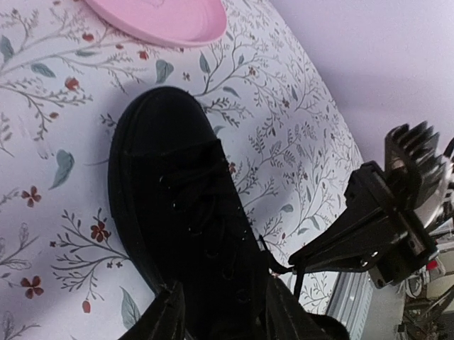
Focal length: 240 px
1. The shoe located at column 183, row 227: how far in front of the fingers, along the direction the hand points? Report lengths in inches. Format: JSON
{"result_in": 1.8}
2. How far must you still advance to be level with the pink plate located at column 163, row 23? Report lengths in inches. Format: JSON
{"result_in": 8.2}
3. Looking through the gripper camera, what's the vertical distance between the gripper's aim line and the pink plate? Report lengths in inches. Format: JSON Use signs: + is down.
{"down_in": -5.2}
4. What direction, left or right, puts the gripper in line with the shoe located at column 183, row 227? Format: JSON
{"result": "left"}
